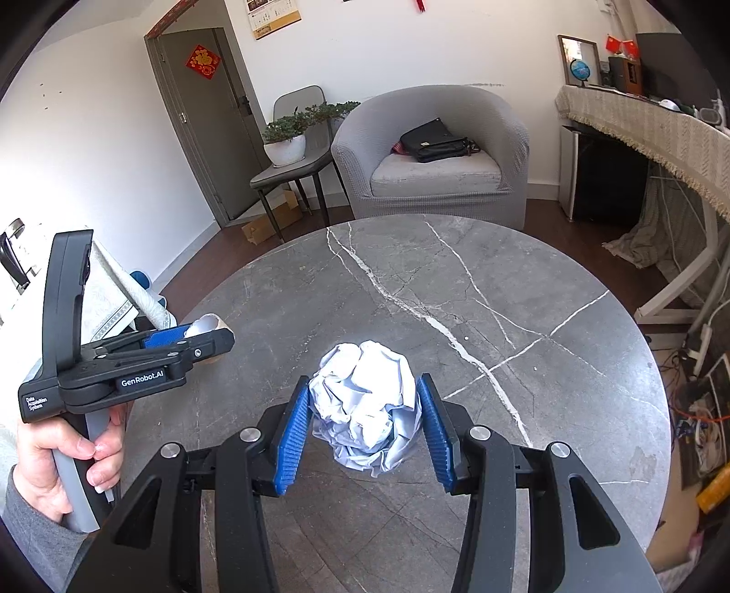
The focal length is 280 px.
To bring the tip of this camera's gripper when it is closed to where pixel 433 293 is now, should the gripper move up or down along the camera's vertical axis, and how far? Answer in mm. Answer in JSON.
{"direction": "up", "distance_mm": 48}

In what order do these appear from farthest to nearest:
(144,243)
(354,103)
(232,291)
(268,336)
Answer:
(144,243) > (354,103) > (232,291) > (268,336)

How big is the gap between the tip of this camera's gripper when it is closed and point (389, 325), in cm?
9.5

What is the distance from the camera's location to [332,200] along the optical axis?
174.0cm

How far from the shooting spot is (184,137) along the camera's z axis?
1.608 m

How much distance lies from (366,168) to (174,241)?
67.91 inches

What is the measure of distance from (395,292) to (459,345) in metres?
0.080

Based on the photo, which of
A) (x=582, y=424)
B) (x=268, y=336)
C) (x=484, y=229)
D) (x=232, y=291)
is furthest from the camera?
(x=232, y=291)

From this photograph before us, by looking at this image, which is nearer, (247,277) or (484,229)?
(484,229)

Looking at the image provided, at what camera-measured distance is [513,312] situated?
0.195 meters

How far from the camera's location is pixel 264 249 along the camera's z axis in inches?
63.27

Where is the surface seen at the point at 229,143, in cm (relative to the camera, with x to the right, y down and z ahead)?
(-123.4, -150.5, 202.8)

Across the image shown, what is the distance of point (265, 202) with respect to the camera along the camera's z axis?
4.448ft

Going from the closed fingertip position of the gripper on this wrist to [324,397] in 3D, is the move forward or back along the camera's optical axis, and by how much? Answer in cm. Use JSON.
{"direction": "back", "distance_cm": 2.6}

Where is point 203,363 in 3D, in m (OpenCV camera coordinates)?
(-0.158, 0.055, 0.238)

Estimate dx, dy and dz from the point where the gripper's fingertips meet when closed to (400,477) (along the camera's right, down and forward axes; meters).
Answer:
(0.019, 0.058, 0.005)

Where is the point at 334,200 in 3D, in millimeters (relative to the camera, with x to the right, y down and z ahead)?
(-198, -705, 1735)

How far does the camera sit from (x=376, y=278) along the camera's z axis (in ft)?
0.870

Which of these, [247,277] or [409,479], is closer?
[409,479]

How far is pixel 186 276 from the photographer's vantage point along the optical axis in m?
1.706

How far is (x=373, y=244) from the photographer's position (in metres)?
0.310

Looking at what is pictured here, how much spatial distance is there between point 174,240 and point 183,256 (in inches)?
5.92

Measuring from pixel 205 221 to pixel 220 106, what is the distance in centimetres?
110.9

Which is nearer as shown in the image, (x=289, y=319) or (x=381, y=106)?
(x=289, y=319)

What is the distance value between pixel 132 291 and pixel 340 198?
1420mm

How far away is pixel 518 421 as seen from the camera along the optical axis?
0.452 ft

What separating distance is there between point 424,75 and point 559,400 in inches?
60.14
